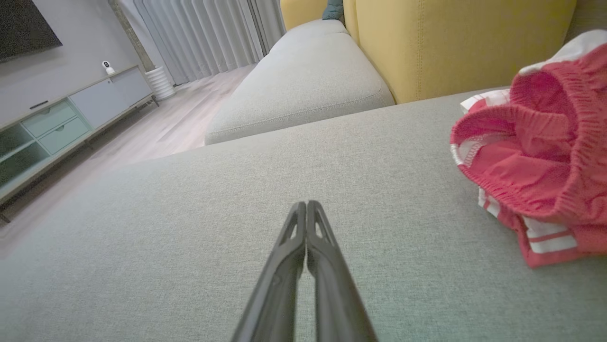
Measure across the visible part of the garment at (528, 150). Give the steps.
Actual span ≈ 14.7 cm
Edge pixels: (528, 66), (528, 265)
Apparent span = 265 - 66 = 199 px
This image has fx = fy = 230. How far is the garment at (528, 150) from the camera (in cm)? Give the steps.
Distance from the camera = focal length × actual span / apparent span = 230 × 14.7 / 199 = 17.0 cm
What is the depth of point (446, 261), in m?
0.180
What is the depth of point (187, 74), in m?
3.683
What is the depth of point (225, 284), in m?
0.215
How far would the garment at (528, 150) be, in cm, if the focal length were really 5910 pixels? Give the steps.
Distance from the camera = focal length × actual span / apparent span = 5910 × 14.7 / 199 = 436.6 cm
